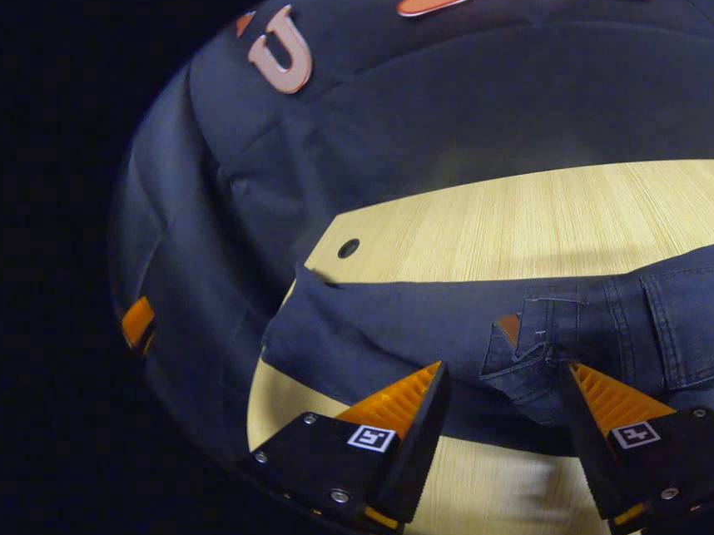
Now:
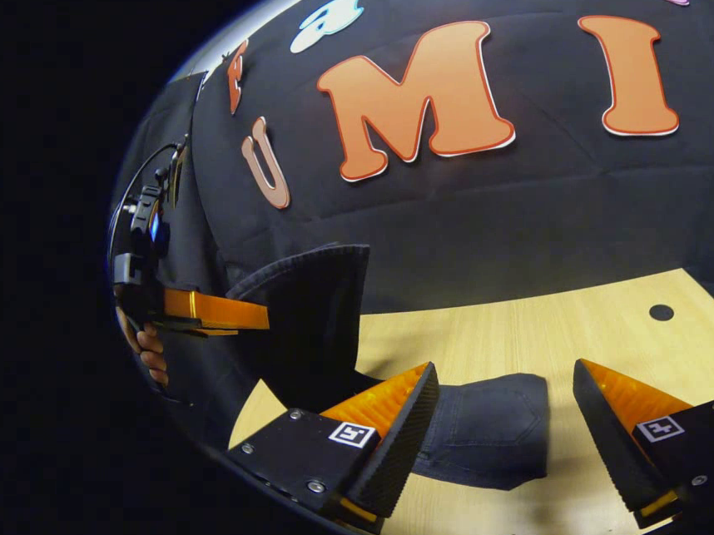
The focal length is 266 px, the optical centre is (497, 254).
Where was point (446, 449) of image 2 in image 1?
[647, 379]
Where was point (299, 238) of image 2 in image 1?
[322, 119]
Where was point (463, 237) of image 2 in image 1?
[578, 76]
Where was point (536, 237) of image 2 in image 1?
[665, 89]
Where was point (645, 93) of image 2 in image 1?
out of view
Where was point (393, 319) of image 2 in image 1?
[464, 197]
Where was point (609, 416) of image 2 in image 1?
on the gripper
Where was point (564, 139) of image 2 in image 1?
[689, 3]
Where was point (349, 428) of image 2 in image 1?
on the gripper
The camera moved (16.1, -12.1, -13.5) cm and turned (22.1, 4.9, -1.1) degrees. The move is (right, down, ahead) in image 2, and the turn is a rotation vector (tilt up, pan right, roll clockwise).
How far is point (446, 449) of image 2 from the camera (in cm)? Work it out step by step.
In image 1: (647, 379)
Lens distortion: too large to triangulate
Depth by eye ≈ 24.6 cm
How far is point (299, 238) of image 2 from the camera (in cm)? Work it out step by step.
In image 1: (322, 119)
Lens distortion: too large to triangulate
Depth by eye ≈ 57.7 cm
